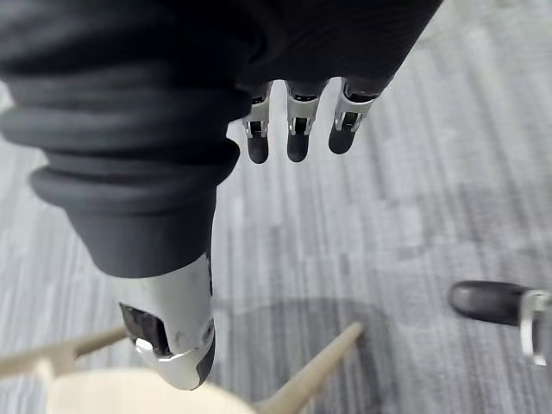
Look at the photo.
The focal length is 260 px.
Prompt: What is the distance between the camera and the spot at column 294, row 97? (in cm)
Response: 14.0

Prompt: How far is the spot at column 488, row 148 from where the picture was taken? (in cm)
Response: 52.2

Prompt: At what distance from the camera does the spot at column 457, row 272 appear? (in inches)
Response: 19.3

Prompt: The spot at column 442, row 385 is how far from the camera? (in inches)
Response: 17.8

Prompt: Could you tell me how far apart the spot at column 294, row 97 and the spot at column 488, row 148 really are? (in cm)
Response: 58.0

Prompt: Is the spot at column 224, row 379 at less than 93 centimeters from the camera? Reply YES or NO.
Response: YES.

